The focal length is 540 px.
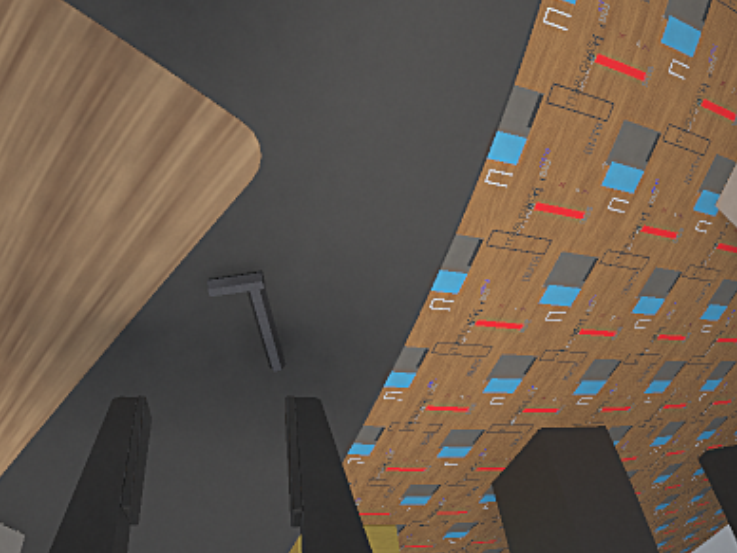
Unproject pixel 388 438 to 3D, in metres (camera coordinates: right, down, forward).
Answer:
(0.074, 0.508, 1.656)

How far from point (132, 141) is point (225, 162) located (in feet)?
0.071

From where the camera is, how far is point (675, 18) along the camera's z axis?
93.3cm

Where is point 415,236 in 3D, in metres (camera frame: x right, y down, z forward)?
(0.012, -0.010, 0.136)

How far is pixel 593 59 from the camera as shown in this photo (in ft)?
3.184

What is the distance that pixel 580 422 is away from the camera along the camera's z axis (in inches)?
71.33

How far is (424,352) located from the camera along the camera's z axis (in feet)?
4.647

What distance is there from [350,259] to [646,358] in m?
1.801

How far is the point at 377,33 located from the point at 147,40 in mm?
47

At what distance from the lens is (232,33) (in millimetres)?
97

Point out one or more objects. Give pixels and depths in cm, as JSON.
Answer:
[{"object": "hex key", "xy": [259, 310], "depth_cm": 13.8}]

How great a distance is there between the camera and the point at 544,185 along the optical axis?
44.91 inches

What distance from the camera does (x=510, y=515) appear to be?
1809mm

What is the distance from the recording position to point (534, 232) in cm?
122.0
